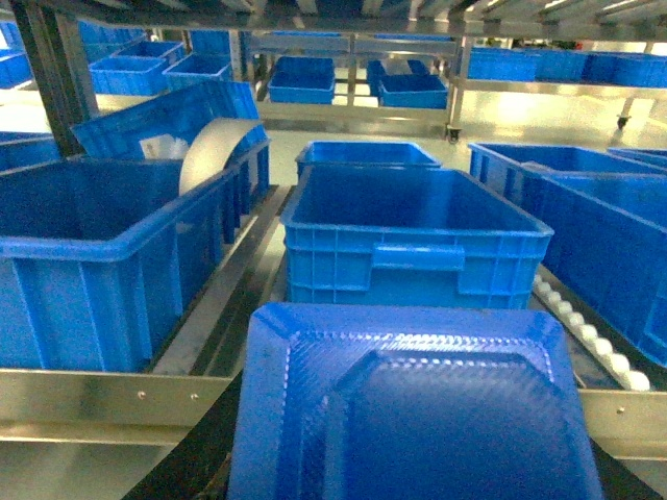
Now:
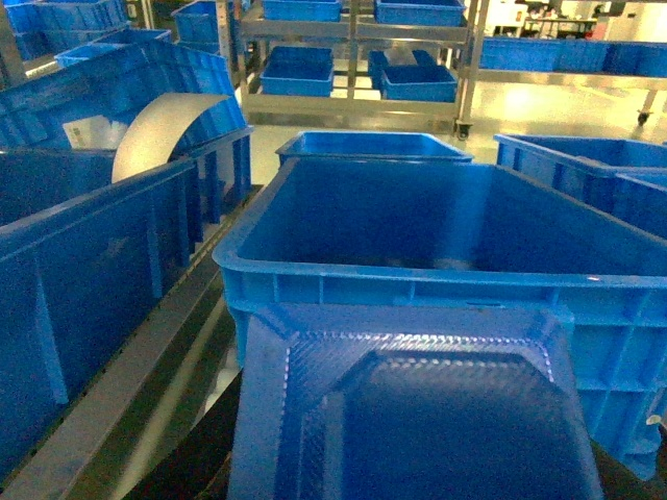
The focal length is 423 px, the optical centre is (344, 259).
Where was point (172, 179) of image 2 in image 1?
[225, 183]
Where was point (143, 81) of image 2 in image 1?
[200, 110]
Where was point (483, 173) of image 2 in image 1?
[447, 176]
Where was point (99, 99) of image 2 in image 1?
[167, 123]
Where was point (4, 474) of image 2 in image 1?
[159, 347]
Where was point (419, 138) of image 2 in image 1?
[407, 146]
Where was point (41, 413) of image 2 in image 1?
[170, 319]
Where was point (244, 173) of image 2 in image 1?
[264, 175]
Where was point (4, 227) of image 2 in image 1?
[162, 209]
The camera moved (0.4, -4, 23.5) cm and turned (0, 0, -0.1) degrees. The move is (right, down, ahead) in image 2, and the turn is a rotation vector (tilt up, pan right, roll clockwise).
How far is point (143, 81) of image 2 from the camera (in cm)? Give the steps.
In image 1: (200, 110)
Lens distortion: small
Without the rotation = (200, 110) rotated by (0, 0, 0.1) degrees = (200, 110)
Shift in x = 200 - 143 = 57 px
Pixels from centre = 200 - 344 = -144 px
Depth = (focal length · move right - pixels from centre · move ahead) / shift = (423 · 0.4 - (-144) · 23.5) / 57 = (169.2 - (-3384)) / 57 = 3553.2 / 57 = 62.3 cm
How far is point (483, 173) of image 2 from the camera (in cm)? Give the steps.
In image 1: (447, 176)
Lens distortion: small
Without the rotation = (447, 176) rotated by (0, 0, 0.1) degrees = (447, 176)
Shift in x = 447 - 483 = -36 px
Pixels from centre = 447 - 344 = 103 px
Depth = (focal length · move right - pixels from centre · move ahead) / shift = (423 · 0.4 - 103 · 23.5) / (-36) = (169.2 - 2420.5) / (-36) = -2251.3 / (-36) = 62.5 cm
